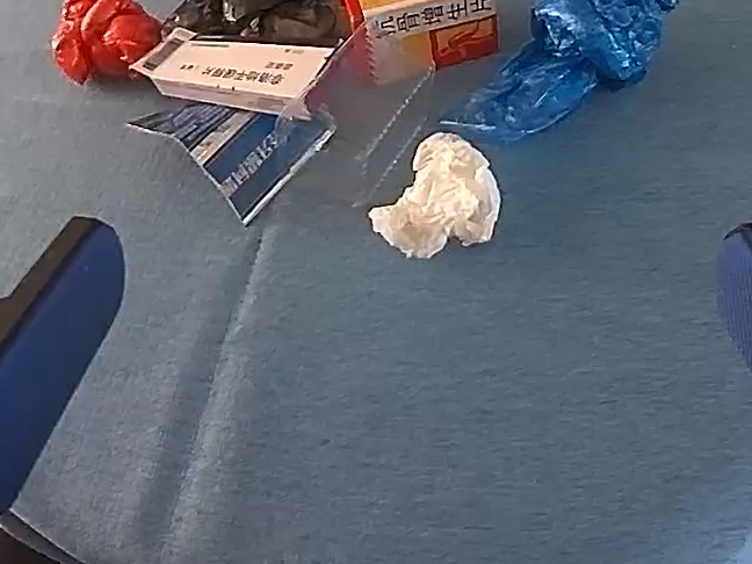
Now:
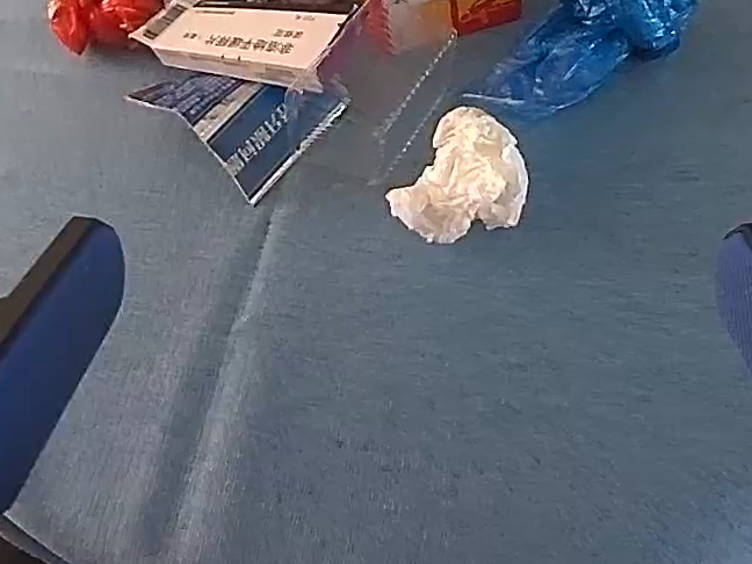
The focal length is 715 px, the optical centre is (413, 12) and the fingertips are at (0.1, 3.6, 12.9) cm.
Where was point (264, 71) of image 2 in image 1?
[256, 100]
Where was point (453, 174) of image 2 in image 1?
[431, 194]
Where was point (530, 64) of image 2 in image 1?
[504, 93]
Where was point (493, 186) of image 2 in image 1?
[468, 204]
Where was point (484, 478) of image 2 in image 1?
[460, 477]
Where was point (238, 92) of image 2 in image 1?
[232, 120]
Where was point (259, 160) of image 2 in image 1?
[251, 183]
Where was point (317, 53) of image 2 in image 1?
[305, 84]
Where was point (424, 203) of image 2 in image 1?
[403, 221]
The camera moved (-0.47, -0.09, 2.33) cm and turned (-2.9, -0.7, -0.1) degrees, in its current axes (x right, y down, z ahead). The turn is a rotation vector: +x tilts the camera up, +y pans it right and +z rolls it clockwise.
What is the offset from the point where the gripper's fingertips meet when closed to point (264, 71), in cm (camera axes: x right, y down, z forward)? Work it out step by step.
Same point in image 1: (256, 100)
Lens distortion: small
Corrected for the turn = (256, 100) rotated by (2.9, 0.7, 0.1) degrees = (266, 63)
Disparity in y = 63 - 71 = -8 px, too small to triangulate
Depth by eye ~ 31.7 cm
Right of the camera = (x - centre x) * depth / focal length = (264 - 413) * 31.7 / 715 = -6.6 cm
Down from the camera = (y - centre y) * depth / focal length = (71 - 12) * 31.7 / 715 = 2.6 cm
From the fingertips = (right, down, depth) - fingertips = (-6.6, 2.6, 31.7) - (0.1, 3.6, 12.9) = (-6.7, -1.0, 18.8) cm
Between the fingers? no
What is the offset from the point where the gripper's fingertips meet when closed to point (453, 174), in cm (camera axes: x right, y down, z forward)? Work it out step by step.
Same point in image 1: (431, 194)
Lens distortion: too large to triangulate
Depth by eye ~ 27.2 cm
Right of the camera ~ 1.6 cm
Down from the camera ~ 6.3 cm
From the fingertips = (right, down, depth) - fingertips = (1.6, 6.3, 27.2) - (0.1, 3.6, 12.9) = (1.5, 2.7, 14.3) cm
Between the fingers? no
